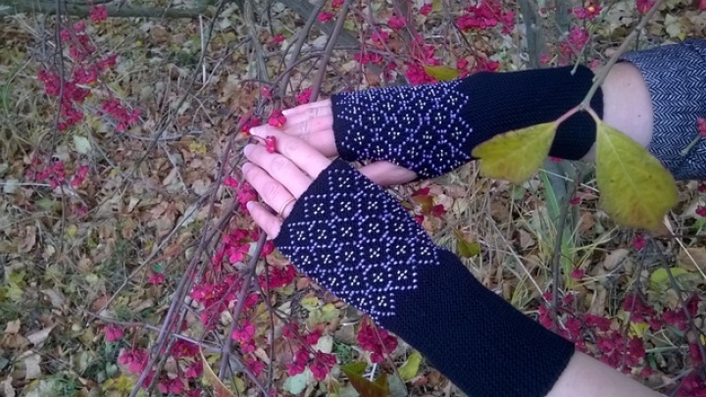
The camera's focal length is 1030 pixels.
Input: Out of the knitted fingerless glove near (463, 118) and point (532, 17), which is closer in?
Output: The knitted fingerless glove near (463, 118) is closest.
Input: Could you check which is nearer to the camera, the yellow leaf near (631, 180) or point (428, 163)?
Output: The yellow leaf near (631, 180), I think.
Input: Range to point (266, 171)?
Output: Maybe 0.861 m.
